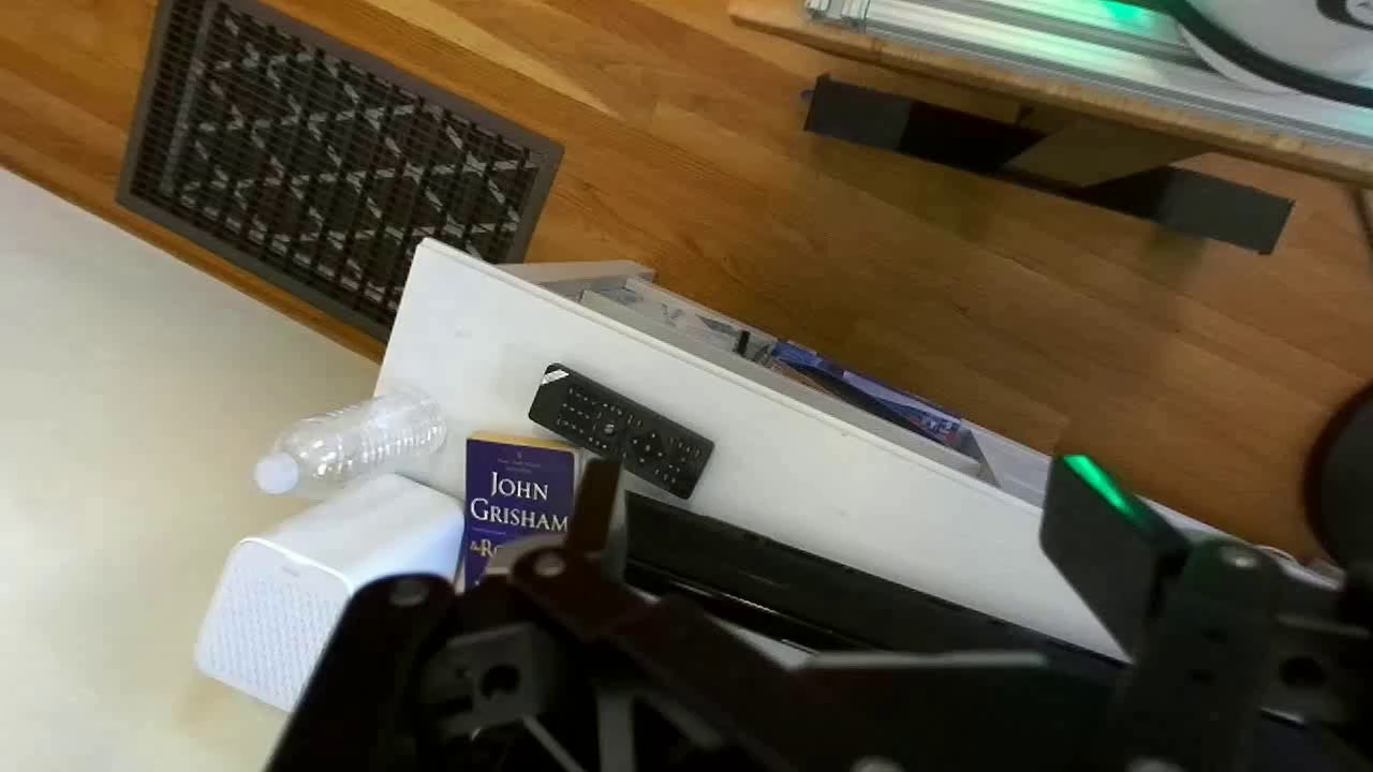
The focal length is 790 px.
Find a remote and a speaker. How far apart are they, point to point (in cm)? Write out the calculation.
Remote: at (660, 451), depth: about 68.0 cm
Speaker: at (383, 532), depth: about 65.8 cm
Difference in the image plane: about 23.9 cm
Depth difference = 68.0 - 65.8 = 2.2 cm
Distance = sqrt(difference in the image plane^2 + depth difference^2) = sqrt(23.9^2 + 2.2^2) = 24.0 cm
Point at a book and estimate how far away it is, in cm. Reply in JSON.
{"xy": [521, 470], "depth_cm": 70.9}
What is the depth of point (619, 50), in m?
1.285
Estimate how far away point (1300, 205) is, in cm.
107.9
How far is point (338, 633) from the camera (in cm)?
10.2
